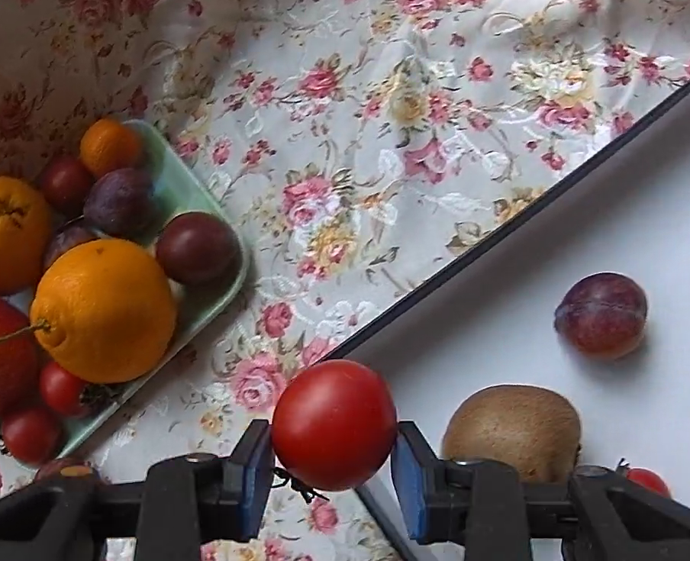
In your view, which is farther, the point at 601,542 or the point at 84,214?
the point at 84,214

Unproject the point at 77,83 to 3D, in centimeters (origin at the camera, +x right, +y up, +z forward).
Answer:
(-15.5, 11.5, 29.1)

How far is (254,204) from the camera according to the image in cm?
29.2

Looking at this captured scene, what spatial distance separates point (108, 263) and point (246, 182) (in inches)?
3.68

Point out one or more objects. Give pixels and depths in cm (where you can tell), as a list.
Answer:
- plum (601, 315): 20.4 cm
- kiwi (513, 430): 18.9 cm
- red tomato (333, 423): 12.1 cm
- small tomato (646, 481)

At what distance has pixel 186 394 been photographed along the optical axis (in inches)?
10.61

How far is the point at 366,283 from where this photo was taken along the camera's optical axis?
10.32 inches

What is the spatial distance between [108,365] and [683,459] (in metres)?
0.257

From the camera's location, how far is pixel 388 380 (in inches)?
9.60

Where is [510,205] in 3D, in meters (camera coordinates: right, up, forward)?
(0.077, 0.035, 0.256)

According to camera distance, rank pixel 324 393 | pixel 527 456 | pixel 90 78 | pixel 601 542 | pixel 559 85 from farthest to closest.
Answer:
pixel 90 78
pixel 559 85
pixel 527 456
pixel 324 393
pixel 601 542

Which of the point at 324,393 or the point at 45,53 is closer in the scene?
the point at 324,393

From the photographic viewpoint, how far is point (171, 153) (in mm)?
303

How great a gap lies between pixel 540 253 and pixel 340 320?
0.315 feet

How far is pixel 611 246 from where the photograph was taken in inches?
9.38

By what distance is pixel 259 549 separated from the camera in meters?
0.238

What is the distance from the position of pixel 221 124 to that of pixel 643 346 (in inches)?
9.82

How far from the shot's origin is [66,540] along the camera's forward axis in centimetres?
6.4
